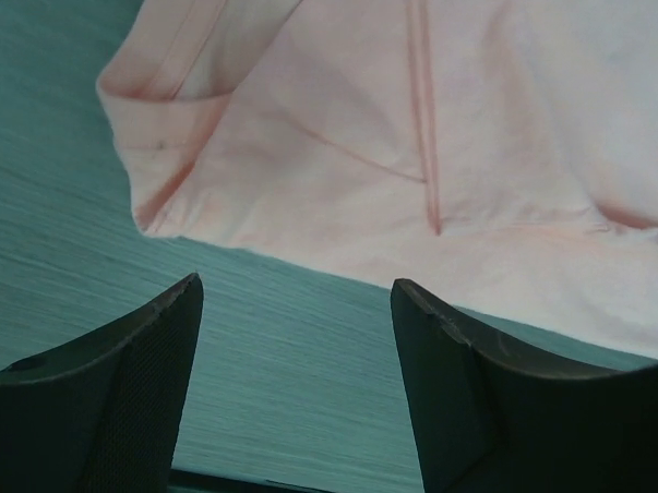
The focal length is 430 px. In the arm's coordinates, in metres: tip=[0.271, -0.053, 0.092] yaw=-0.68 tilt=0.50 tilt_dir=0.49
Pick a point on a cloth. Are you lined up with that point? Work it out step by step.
Cloth: pixel (443, 130)
Spot straight below the gripper: (269, 208)
Gap right in the picture ~ 0.089 m
Gap up in the picture ~ 0.037 m
Picture right, in the arm's axes = (cos(yaw), sin(yaw)) = (cos(-0.68), sin(-0.68)) = (0.778, -0.629)
Picture up, in the arm's axes = (-sin(yaw), cos(yaw)) = (0.629, 0.778)
Move = gap right * picture right + gap up * picture up = 0.089 * (0.778, -0.629) + 0.037 * (0.629, 0.778) = (0.093, -0.027) m
New position = tip + move = (0.271, -0.053) + (0.093, -0.027) = (0.364, -0.080) m
Distance to move = sqrt(0.093**2 + (-0.027)**2) = 0.097 m
Lined up (within 0.02 m)? 0.097 >= 0.02, so no
